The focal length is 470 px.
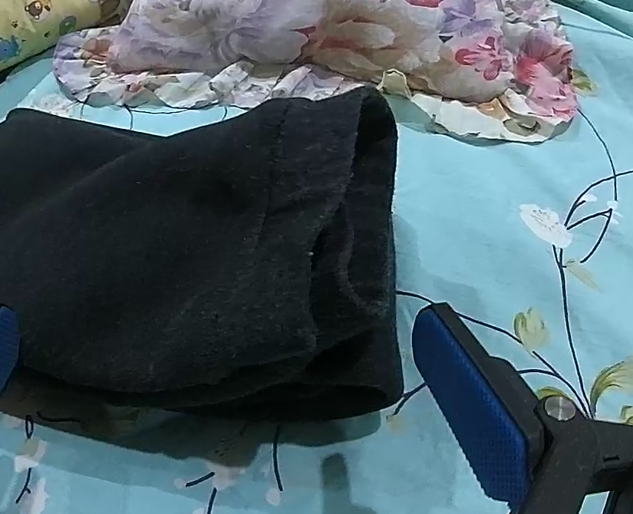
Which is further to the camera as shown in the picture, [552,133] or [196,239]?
[552,133]

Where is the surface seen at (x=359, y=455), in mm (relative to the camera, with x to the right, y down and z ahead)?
(19, 74, 164)

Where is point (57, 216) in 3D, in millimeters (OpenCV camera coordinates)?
(-106, -14, 173)

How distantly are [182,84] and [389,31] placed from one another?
17.7cm

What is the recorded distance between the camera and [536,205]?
0.244m

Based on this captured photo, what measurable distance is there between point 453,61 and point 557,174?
11.3 cm

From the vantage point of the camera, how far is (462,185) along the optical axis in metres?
0.260

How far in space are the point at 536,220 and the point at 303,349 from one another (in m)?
0.170

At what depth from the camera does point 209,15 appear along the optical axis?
351 millimetres

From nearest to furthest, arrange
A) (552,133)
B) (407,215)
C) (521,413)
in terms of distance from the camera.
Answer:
(521,413) → (407,215) → (552,133)

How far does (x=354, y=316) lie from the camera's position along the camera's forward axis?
0.434 ft

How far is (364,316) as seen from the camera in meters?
0.133

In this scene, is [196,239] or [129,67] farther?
[129,67]

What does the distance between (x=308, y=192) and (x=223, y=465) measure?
0.104 meters

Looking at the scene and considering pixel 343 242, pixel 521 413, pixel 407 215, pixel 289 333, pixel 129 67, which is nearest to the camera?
pixel 521 413

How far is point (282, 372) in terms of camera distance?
0.139 meters

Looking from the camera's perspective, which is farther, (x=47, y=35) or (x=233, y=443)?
(x=47, y=35)

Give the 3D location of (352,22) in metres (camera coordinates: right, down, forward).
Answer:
(0.033, -0.171, 0.321)

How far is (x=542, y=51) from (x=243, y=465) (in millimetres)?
338

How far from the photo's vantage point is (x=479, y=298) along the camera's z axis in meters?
0.207

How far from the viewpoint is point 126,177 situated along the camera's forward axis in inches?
6.85

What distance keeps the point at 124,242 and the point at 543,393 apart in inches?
6.80

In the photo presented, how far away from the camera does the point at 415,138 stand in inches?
11.51
